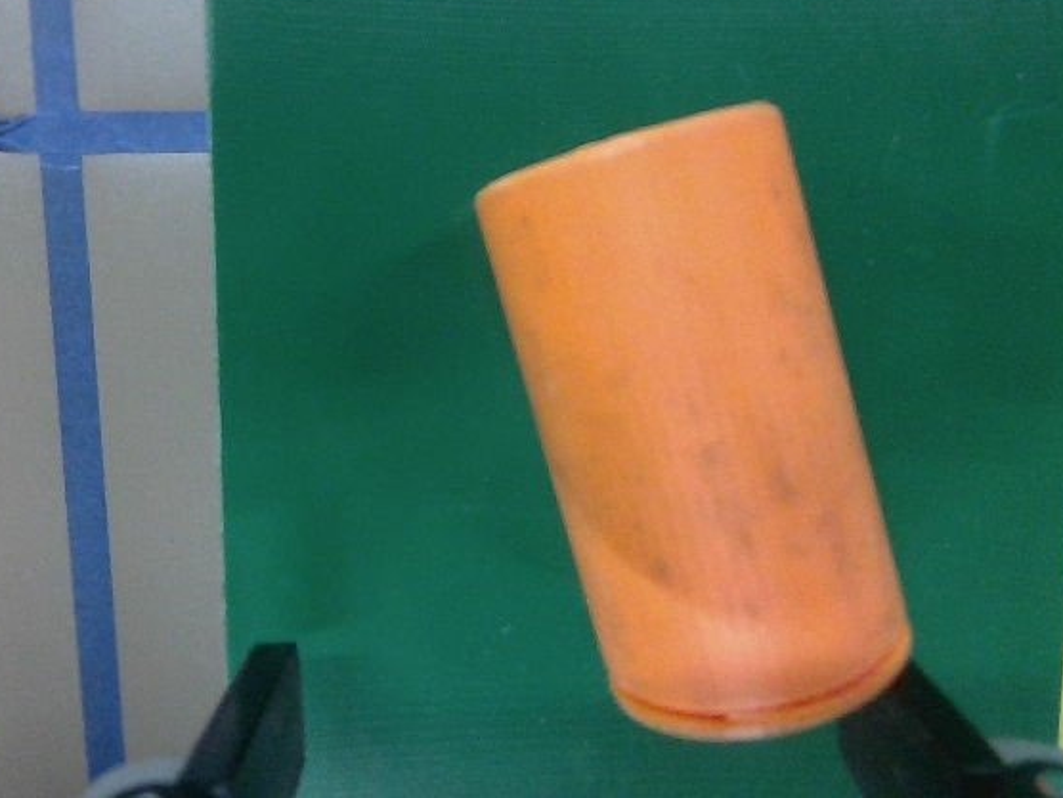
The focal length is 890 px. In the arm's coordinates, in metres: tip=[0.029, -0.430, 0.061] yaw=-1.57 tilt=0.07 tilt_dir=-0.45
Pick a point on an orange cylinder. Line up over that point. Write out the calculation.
Orange cylinder: pixel (654, 261)
Spot straight below the gripper: (564, 659)
Gap right in the image ≈ 0.009 m
Gap up in the image ≈ 0.070 m
Image right, in the arm's axes = (cos(yaw), sin(yaw)) = (cos(-1.57), sin(-1.57)) = (0.001, -1.000)
Image up, in the arm's axes = (-sin(yaw), cos(yaw)) = (1.000, 0.001)
Move = gap right · image right + gap up · image up = 0.009 · (0.001, -1.000) + 0.070 · (1.000, 0.001) = (0.070, -0.009) m
New position = tip + move = (0.029, -0.430) + (0.070, -0.009) = (0.099, -0.439) m
Length of the move = √(0.070² + (-0.009)²) = 0.071 m
Already lined up (within 0.02 m)? 0.071 ≥ 0.02, so no
